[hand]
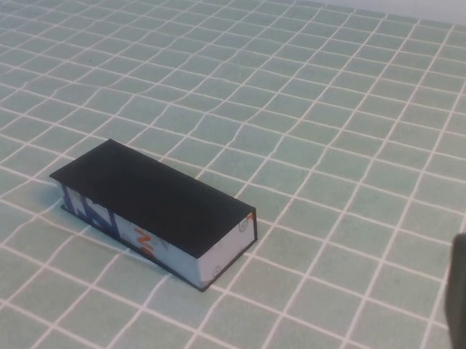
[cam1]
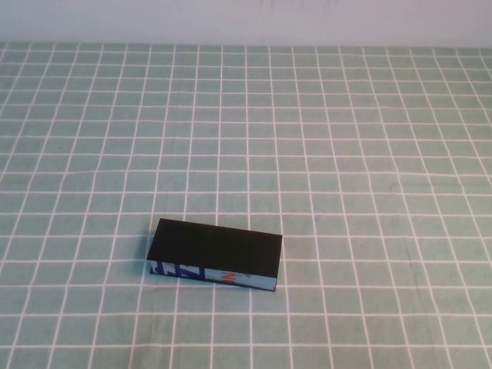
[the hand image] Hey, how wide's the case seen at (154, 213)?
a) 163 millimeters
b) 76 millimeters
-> b
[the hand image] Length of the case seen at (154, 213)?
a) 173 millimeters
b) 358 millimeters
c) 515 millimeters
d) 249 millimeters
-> a
